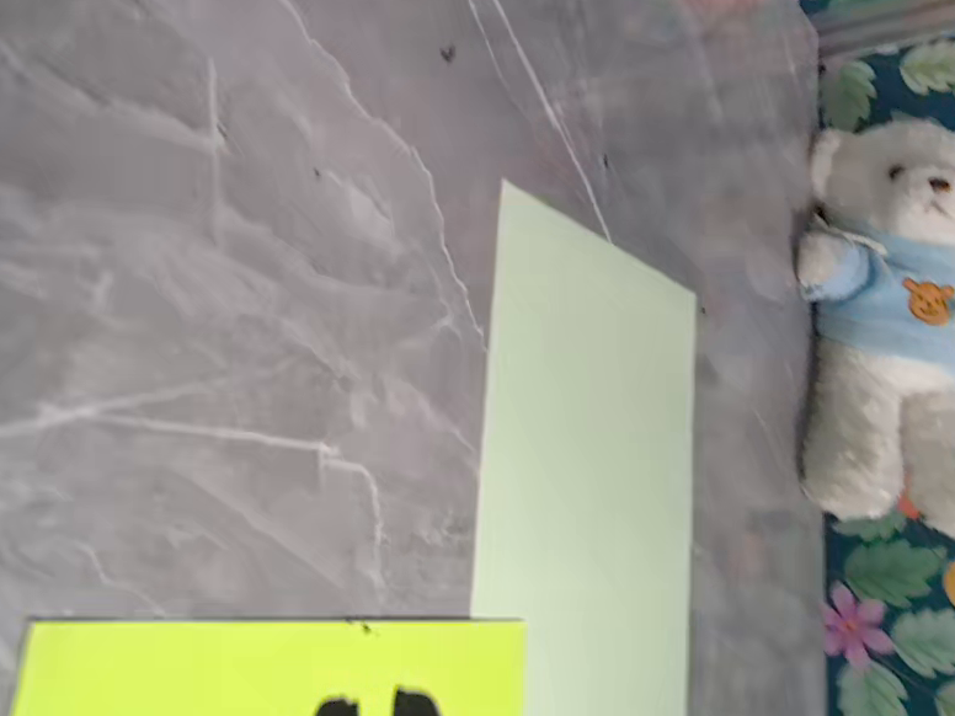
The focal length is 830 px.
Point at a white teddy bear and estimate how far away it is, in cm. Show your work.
Position in the image: (910, 185)
Opposite edges: (932, 124), (942, 531)
Size in the image = √((942 − 932)² + (531 − 124)²) = 407 px
Actual size ≈ 30.6 cm
Distance from the camera = focal length × actual size / size in the image = 830 × 30.6 / 407 = 62.4 cm
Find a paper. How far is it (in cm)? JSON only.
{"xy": [581, 568], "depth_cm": 38.4}
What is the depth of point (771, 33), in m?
0.657
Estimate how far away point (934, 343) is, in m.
0.648
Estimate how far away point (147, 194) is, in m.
0.220
